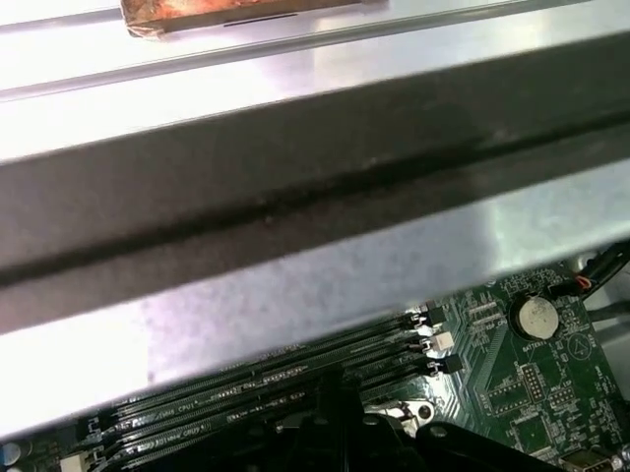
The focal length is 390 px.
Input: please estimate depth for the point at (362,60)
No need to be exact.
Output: 231 mm
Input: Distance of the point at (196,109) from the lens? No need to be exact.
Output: 212 mm
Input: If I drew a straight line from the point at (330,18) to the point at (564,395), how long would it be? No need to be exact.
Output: 241 mm
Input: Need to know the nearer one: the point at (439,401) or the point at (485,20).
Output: the point at (439,401)
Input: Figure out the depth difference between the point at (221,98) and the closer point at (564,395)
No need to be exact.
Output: 33 mm
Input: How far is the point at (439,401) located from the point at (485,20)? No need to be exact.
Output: 230 mm
